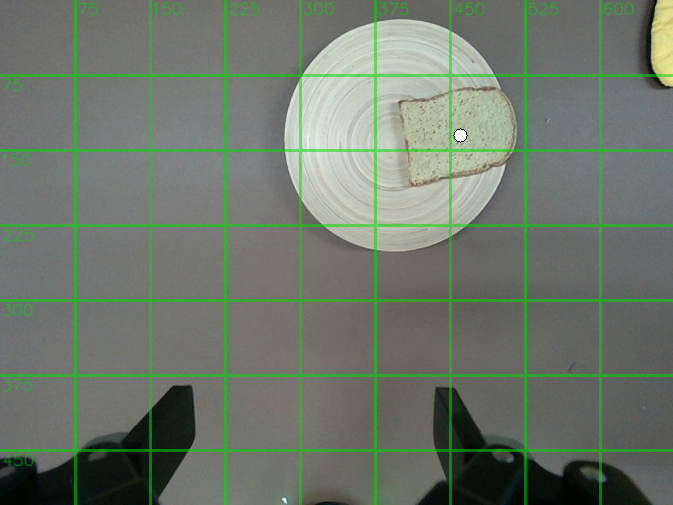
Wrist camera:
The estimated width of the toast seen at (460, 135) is 143 millimetres.
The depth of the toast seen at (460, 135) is 541 millimetres.
